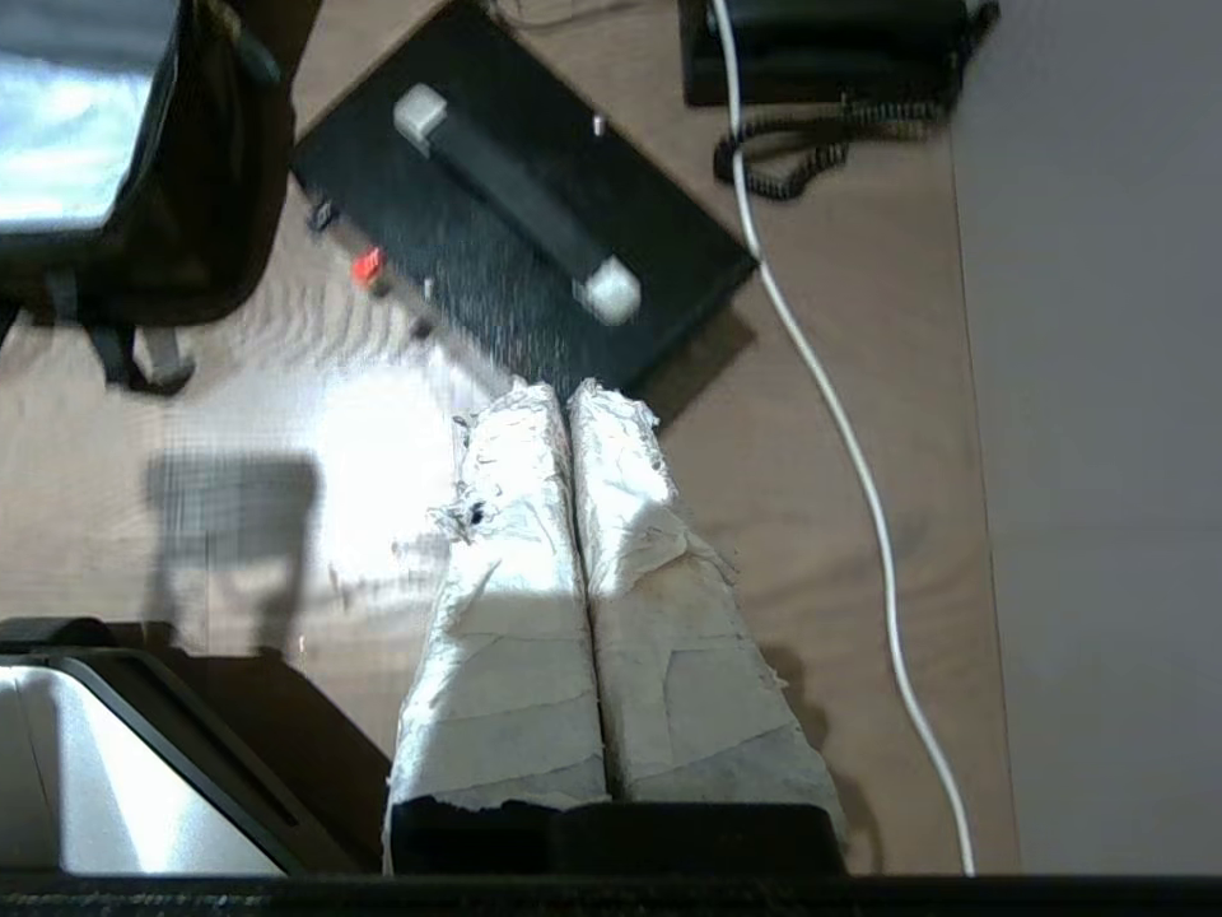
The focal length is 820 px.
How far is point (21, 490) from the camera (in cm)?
66.1
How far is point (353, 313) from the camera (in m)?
0.664
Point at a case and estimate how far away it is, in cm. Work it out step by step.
Location: (649, 236)
Opposite edges: (359, 81), (670, 358)
Size in the image = √((670 - 359)² + (358 - 81)²) = 416 px
True size ≈ 27.1 cm
Distance = focal length × true size / size in the image = 820 × 27.1 / 416 = 53.4 cm
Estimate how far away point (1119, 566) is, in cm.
48.3
